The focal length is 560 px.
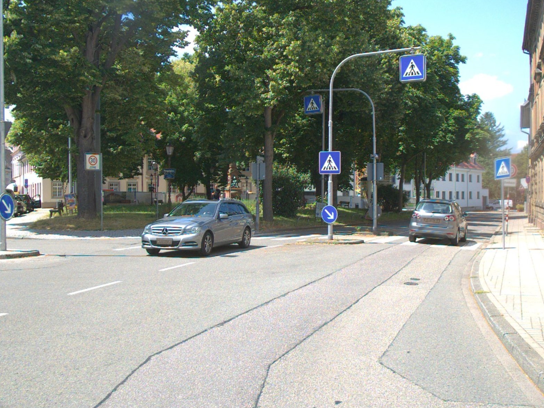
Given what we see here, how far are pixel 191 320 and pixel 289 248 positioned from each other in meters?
9.51

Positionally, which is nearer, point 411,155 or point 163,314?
point 163,314

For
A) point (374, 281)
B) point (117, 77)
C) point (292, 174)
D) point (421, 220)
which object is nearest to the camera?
point (374, 281)

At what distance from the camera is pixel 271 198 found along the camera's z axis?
115 ft

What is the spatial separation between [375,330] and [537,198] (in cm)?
3105

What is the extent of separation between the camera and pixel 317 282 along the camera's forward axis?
10237mm

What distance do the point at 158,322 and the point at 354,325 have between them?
2.40 m

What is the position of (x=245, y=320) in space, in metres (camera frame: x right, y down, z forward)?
(-0.33, 1.40, 7.11)

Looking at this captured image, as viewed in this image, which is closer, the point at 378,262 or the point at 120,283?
the point at 120,283

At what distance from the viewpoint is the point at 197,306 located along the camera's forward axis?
7.91 meters

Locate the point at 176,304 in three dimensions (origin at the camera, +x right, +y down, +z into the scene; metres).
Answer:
(-1.35, 1.35, 7.94)

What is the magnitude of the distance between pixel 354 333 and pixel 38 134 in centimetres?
3114

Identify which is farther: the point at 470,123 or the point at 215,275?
the point at 470,123

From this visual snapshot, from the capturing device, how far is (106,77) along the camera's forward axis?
25293mm

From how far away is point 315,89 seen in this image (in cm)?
2581

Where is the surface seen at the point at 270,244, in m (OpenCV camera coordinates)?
(-0.04, 1.26, 18.38)

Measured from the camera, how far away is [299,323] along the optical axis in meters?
6.97

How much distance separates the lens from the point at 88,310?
7.48 m

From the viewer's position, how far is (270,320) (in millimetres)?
7071

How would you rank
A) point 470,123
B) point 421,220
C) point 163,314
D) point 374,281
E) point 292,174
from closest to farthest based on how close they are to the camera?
point 163,314, point 374,281, point 421,220, point 292,174, point 470,123

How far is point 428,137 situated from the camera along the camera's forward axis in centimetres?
4807

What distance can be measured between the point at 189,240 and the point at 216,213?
3223 mm

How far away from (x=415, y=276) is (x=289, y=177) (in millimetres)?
23058
